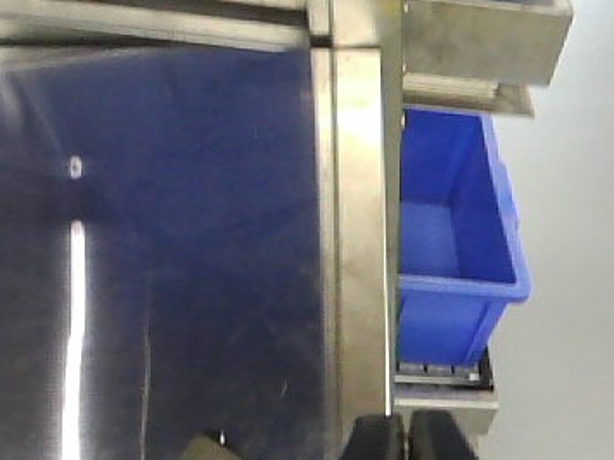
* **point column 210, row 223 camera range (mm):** 473
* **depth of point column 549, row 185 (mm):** 1648
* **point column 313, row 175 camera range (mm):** 498
